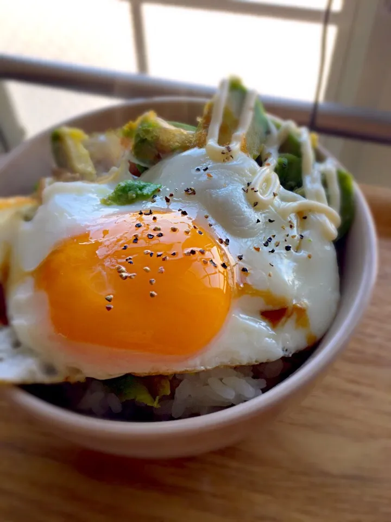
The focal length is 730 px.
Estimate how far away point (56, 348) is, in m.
0.167
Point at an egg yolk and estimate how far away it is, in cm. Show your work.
Pixel: (139, 284)
Edges: (36, 284), (232, 284)
Span in the image = 232 - 36 = 196 px
Real span ≈ 4.5 cm
Depth = focal length × real span / span in the image = 730 × 4.5 / 196 = 16.8 cm
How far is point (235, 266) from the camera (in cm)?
17.4
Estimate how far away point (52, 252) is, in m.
0.175
